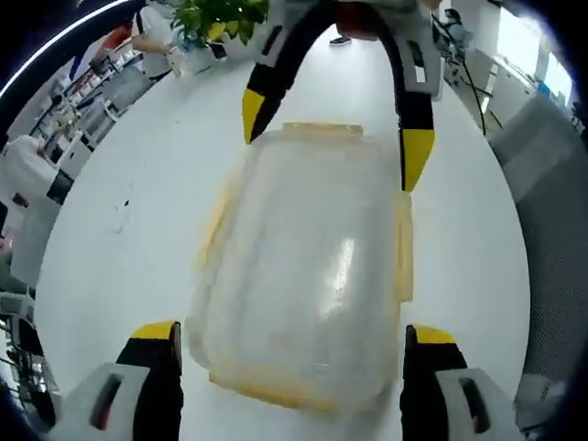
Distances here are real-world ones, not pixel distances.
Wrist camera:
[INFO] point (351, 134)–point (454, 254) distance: 19.1 cm
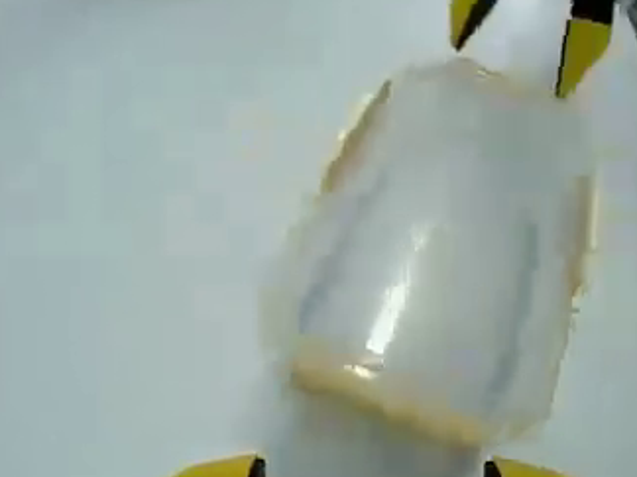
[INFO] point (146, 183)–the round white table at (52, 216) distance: 7.7 cm
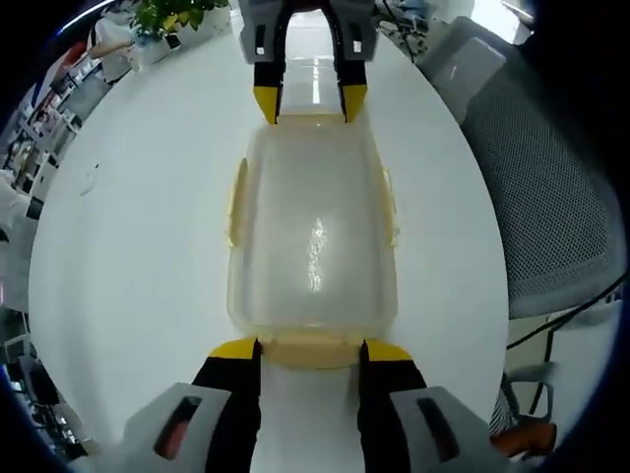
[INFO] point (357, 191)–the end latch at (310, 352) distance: 11.2 cm
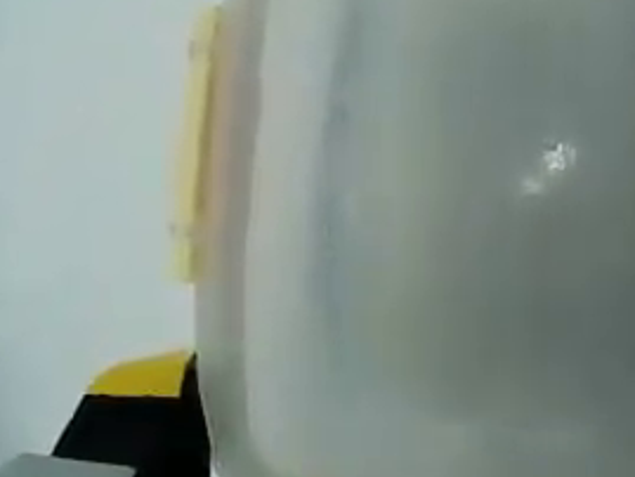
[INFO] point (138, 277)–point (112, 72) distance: 10.3 cm
